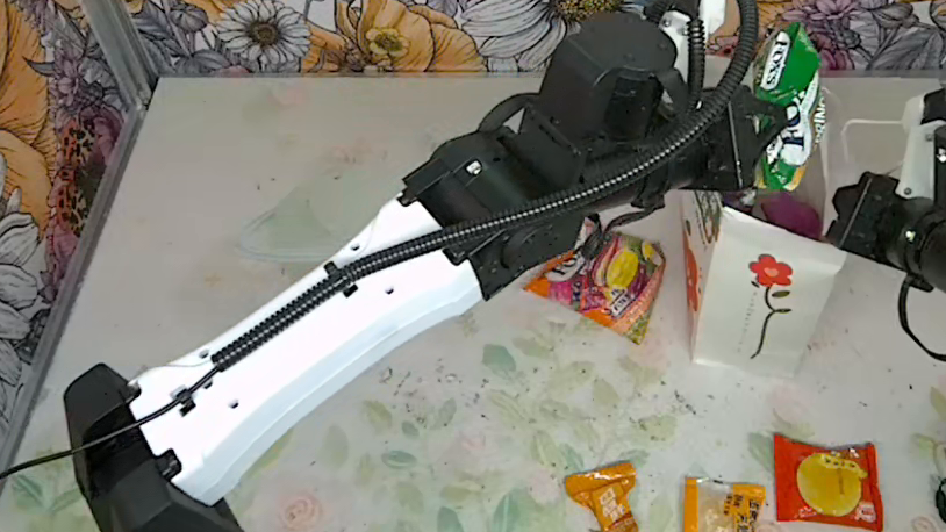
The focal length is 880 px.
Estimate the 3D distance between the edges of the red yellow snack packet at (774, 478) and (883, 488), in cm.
10.5
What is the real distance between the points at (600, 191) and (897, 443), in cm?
64.9
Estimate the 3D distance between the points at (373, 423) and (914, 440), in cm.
56.0
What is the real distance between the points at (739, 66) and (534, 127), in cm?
12.3
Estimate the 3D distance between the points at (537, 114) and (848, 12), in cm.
83.7
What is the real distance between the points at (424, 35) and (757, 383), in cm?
62.3
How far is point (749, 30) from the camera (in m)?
0.47
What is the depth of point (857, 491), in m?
0.86
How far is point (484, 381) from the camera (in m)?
0.95
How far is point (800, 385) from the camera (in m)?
0.95
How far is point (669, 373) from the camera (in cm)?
95.4
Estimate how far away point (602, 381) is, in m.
0.95
